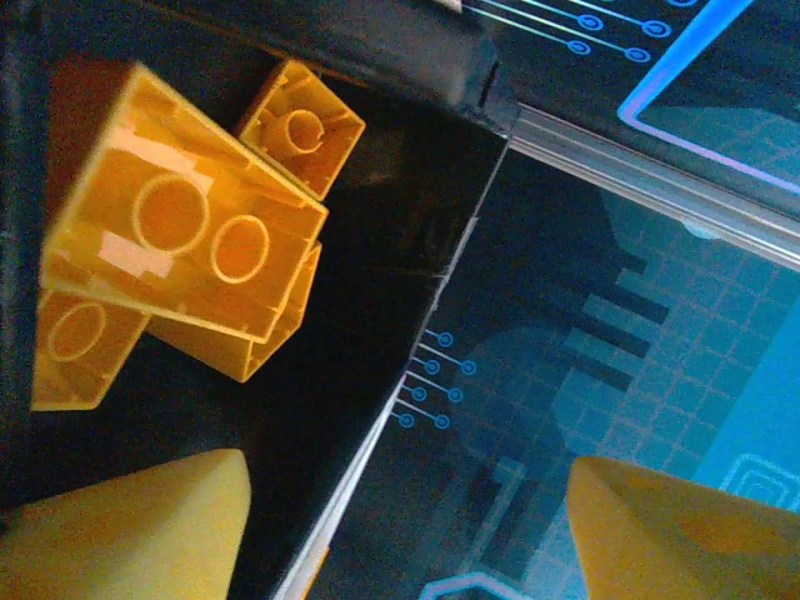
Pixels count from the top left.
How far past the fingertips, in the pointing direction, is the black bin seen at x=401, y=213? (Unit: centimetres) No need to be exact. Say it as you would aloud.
Ten centimetres

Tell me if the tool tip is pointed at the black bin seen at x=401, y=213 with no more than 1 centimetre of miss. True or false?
False

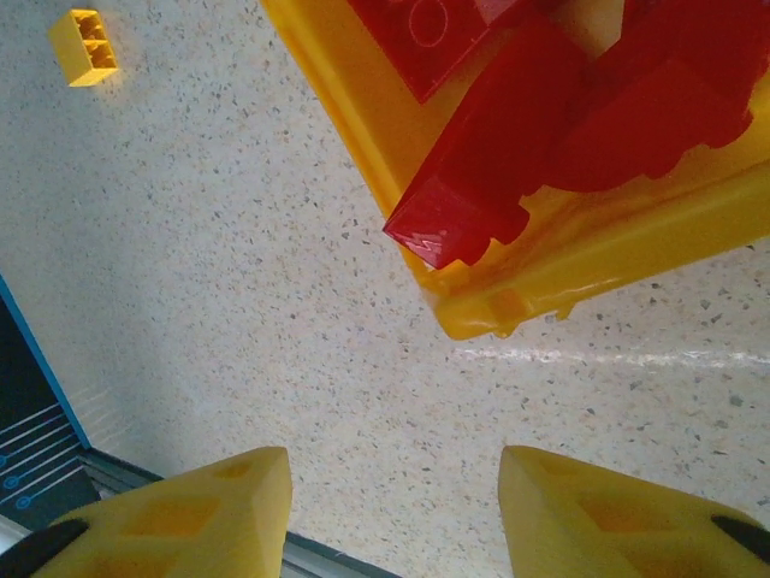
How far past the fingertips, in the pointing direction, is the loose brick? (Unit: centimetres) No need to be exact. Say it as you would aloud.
Twenty-three centimetres

